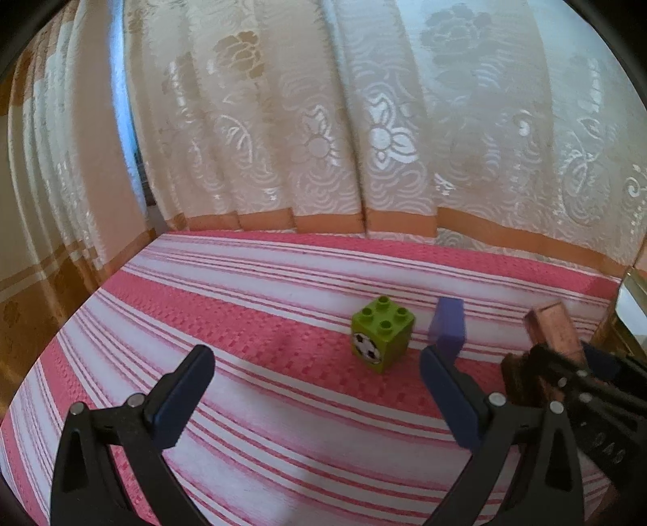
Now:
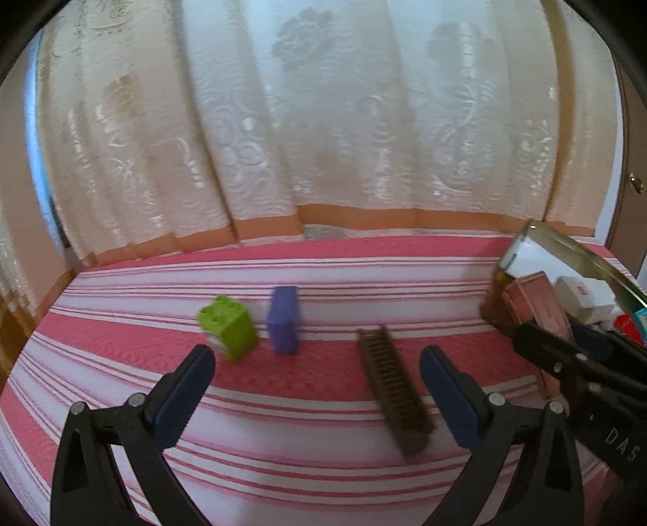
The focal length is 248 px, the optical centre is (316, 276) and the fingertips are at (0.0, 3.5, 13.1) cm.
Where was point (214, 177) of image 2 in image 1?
[354, 157]
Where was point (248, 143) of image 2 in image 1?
[404, 130]
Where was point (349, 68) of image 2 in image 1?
[506, 78]
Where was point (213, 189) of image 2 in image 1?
[352, 171]
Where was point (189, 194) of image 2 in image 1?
[323, 170]
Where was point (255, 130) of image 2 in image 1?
[414, 118]
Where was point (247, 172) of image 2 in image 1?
[396, 160]
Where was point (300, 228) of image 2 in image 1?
[435, 231]
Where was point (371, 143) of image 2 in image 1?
[519, 160]
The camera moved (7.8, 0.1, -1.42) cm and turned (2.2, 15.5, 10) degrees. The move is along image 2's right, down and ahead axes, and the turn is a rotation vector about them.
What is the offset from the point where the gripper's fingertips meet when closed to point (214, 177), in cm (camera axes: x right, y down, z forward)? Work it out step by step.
Match in image 1: (354, 157)
Lens distortion: too large to triangulate
Estimated depth ≈ 26.6 cm
Right of the camera ≈ -12.4 cm
Down from the camera ≈ -12.2 cm
Offset = (right, down, depth) − fingertips = (-12.4, -12.2, 26.6) − (0.0, 3.5, 13.1) = (-12.4, -15.7, 13.5) cm
If I closed now, would that point be between the fingertips? no
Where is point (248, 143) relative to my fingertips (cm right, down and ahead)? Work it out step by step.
Match in image 1: (404, 130)
Lens distortion: too large to triangulate
Estimated depth ≈ 23.6 cm
Right of the camera ≈ -7.4 cm
Down from the camera ≈ -14.6 cm
Offset = (right, down, depth) − fingertips = (-7.4, -14.6, 23.6) − (0.0, 3.5, 13.1) = (-7.4, -18.1, 10.5) cm
If I closed now, would that point be between the fingertips? no
